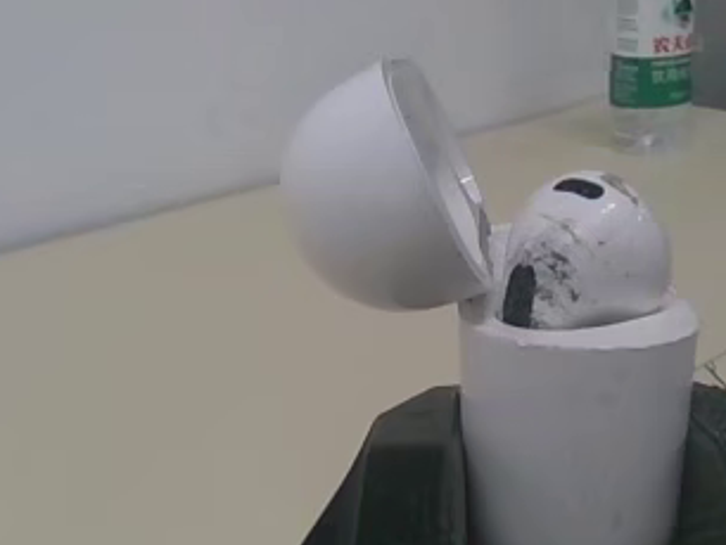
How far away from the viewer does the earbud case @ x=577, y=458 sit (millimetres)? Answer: 74 millimetres
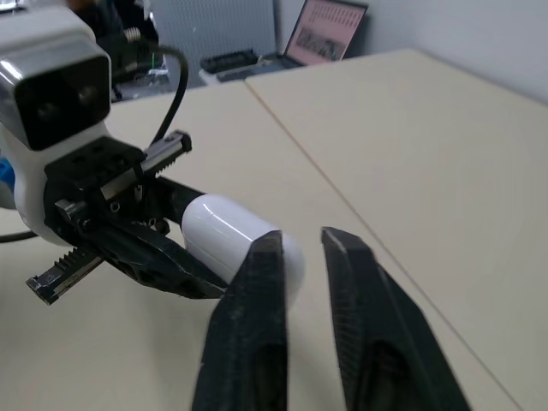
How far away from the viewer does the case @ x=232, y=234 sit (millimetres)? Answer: 121 millimetres
